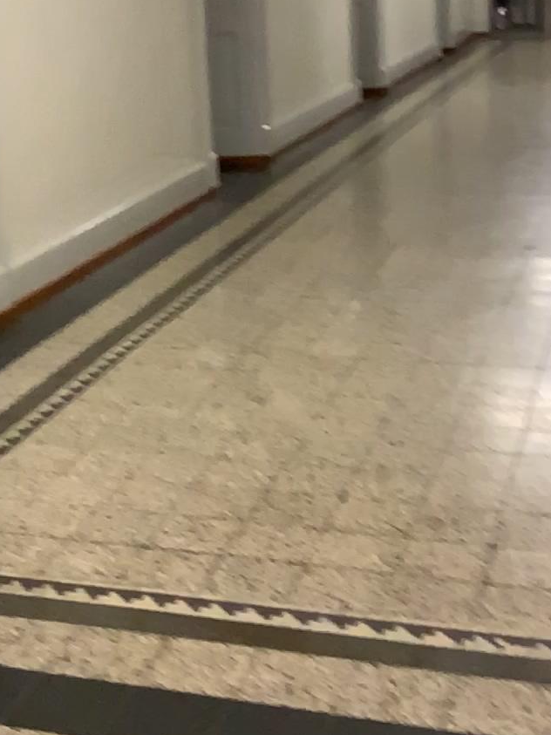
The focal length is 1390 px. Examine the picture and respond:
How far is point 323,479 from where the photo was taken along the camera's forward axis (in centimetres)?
387

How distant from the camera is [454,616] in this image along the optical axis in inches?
122

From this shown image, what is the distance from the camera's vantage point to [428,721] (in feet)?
8.91

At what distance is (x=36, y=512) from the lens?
12.1 ft

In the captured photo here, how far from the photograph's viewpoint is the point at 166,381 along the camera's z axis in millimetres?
4713
